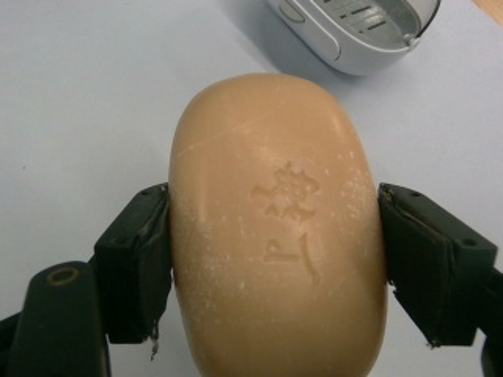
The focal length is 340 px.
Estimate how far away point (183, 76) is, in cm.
24.3
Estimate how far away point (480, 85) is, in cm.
27.2
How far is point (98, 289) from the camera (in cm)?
7.0
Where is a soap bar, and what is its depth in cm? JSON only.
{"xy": [279, 256], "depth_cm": 7.5}
